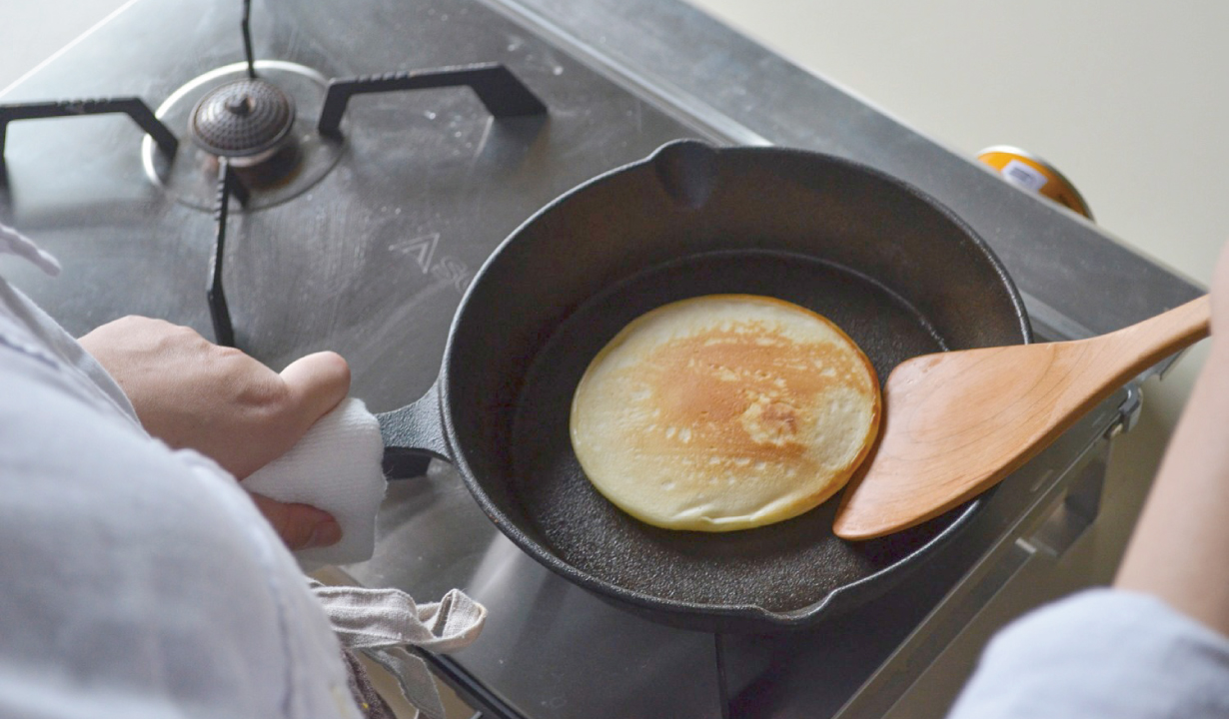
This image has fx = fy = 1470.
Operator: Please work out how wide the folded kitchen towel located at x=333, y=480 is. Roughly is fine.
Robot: ~7 cm
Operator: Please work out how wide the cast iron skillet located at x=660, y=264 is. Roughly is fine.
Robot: ~27 cm
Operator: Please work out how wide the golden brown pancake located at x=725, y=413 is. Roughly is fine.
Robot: ~13 cm
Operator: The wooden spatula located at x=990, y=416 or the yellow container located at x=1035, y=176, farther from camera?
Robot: the yellow container
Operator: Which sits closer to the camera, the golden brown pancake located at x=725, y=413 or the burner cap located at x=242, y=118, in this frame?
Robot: the golden brown pancake
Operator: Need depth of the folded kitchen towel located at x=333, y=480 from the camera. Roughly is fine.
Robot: ~59 cm
